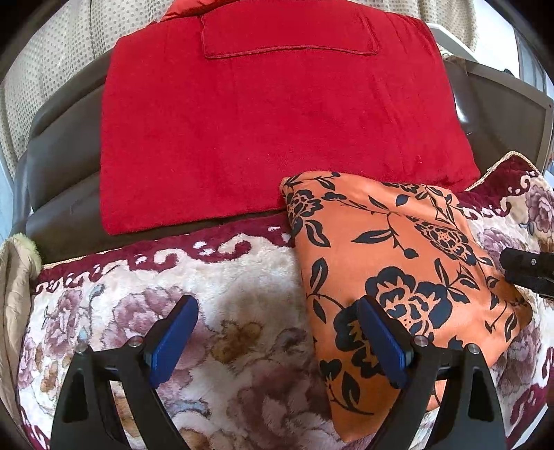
- the red cushion at pixel (270, 132) / the plush flowered blanket at pixel (225, 312) distance: 281 millimetres
- measured depth of the red cushion at pixel (270, 132): 321 millimetres
- depth reading for the spot at pixel (416, 201): 212 millimetres
- the plush flowered blanket at pixel (225, 312) depth: 198 millimetres
- true distance the spot at pixel (213, 254) to the spot at pixel (437, 205): 291 millimetres
- the spot at pixel (181, 372) depth value: 153 millimetres
- Euclidean the spot at pixel (215, 210)–the spot at pixel (181, 372): 250 millimetres
- farther item, the spot at pixel (189, 204) vs the spot at pixel (213, 254): the spot at pixel (189, 204)
